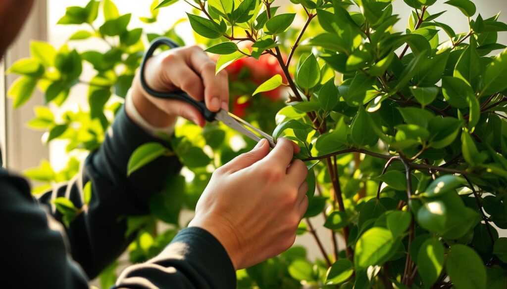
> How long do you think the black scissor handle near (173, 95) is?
Somewhere around 10.7 centimeters.
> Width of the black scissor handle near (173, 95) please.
Best guess: 6.4 centimeters.
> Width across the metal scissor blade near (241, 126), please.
About 1.2 centimeters across.
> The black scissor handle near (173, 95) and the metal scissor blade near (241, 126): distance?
Just about 17.7 centimeters.
